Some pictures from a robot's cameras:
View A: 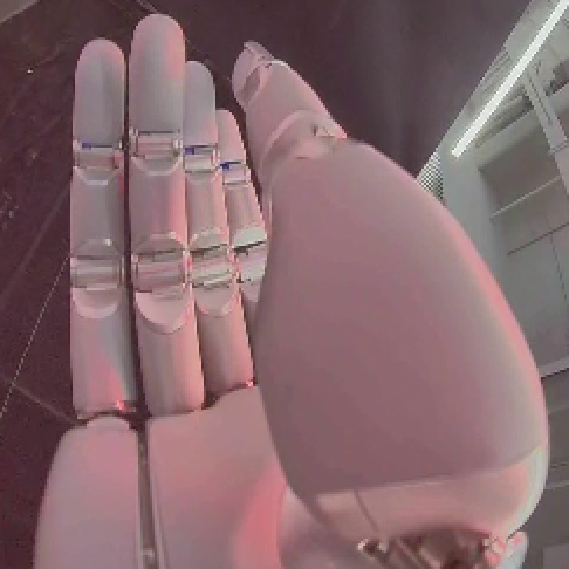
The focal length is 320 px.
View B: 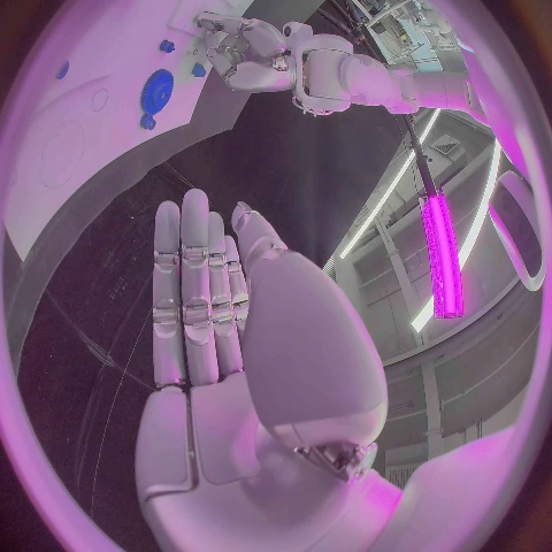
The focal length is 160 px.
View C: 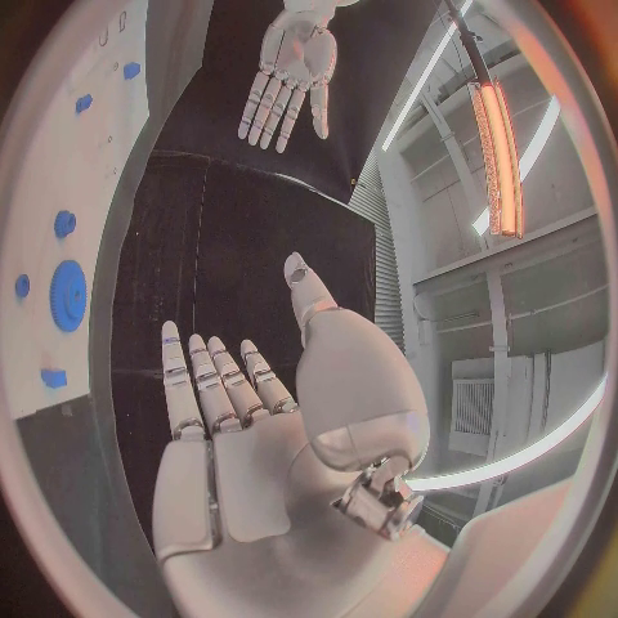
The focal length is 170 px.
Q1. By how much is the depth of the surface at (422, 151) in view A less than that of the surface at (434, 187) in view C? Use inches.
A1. 15.9 in

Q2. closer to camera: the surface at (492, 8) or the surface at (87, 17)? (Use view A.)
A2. the surface at (87, 17)

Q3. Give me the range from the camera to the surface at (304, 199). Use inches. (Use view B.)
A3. 44.7 in

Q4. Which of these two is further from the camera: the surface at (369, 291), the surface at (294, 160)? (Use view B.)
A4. the surface at (369, 291)

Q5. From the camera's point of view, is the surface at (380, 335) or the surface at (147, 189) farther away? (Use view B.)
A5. the surface at (380, 335)

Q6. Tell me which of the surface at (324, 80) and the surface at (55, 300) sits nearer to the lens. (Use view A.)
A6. the surface at (55, 300)

